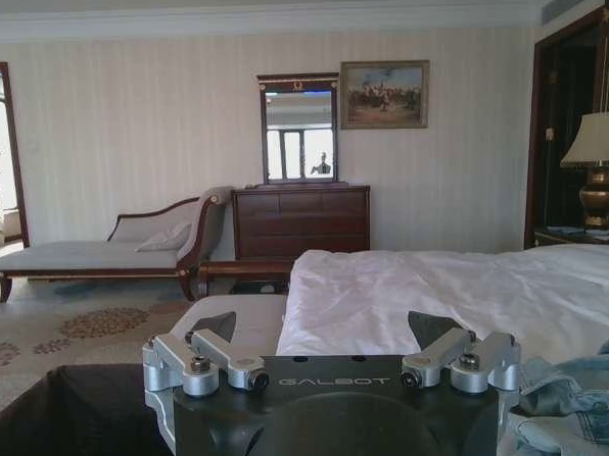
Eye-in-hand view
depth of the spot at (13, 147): 3.81 m
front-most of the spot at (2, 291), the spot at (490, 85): the spot at (2, 291)
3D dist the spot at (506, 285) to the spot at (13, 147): 4.36 m
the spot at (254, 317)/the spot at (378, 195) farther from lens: the spot at (378, 195)
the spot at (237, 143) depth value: 3.83 m
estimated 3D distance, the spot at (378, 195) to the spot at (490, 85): 1.46 m
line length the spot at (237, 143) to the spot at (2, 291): 2.35 m
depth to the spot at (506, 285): 1.40 m
